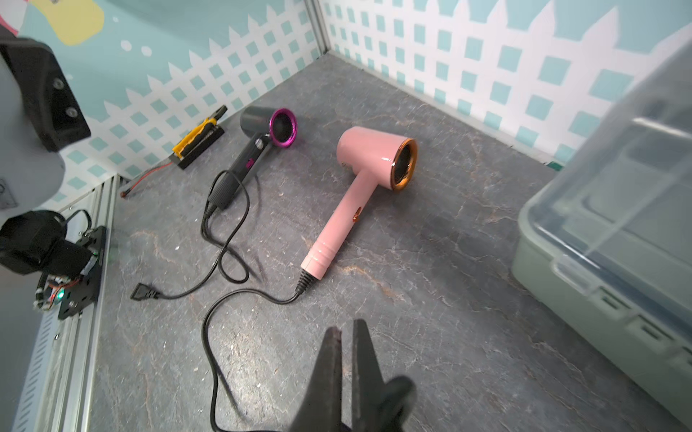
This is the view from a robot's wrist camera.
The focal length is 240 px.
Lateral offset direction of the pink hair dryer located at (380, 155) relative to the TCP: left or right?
Right

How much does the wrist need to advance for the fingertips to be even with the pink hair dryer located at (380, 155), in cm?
27.7 centimetres

